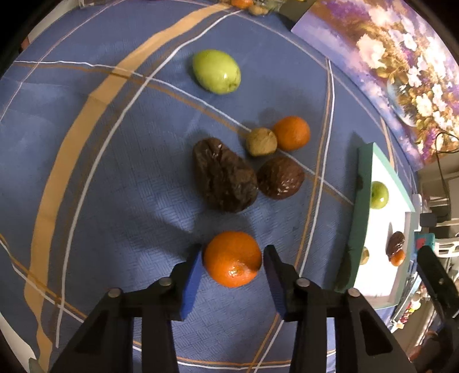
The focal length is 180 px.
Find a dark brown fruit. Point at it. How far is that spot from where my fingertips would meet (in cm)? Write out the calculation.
Where the fingertips would meet: pixel (231, 247), depth ≈ 13.1 cm
Dark brown fruit: pixel (225, 179), depth ≈ 10.8 cm
Ahead = object depth - fingertip depth = 10.8 - 13.1 = -2.3 cm
Right of the fingertips ≈ -0.4 cm
Down from the fingertips ≈ -4.8 cm
Straight-line distance = √(ahead² + right² + down²) = √((-2.3)² + (-0.4)² + (-4.8)²) = 5.3 cm
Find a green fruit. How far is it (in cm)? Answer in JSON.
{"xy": [215, 70], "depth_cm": 11.2}
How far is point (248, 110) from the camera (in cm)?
14.7
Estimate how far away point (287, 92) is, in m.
0.167
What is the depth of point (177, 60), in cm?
12.8
